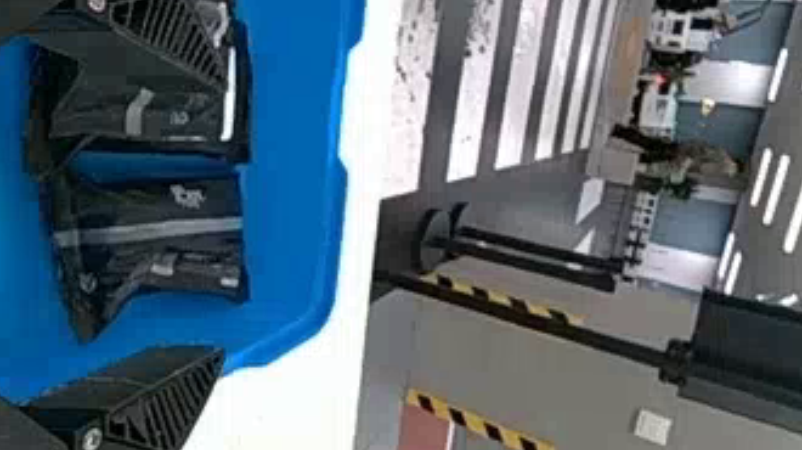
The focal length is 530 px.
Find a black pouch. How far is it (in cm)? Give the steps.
Location: (149, 234)
Edge pixels: (59, 261), (242, 224)
Span in pixels = sqrt((242 - 59)**2 + (261 - 224)**2) = 187 px
Physical span ~ 10.4 cm
Distance = focal length * physical span / span in pixels = 530 * 10.4 / 187 = 29.5 cm
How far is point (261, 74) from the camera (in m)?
0.352
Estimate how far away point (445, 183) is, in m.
2.683
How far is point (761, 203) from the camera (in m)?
8.841
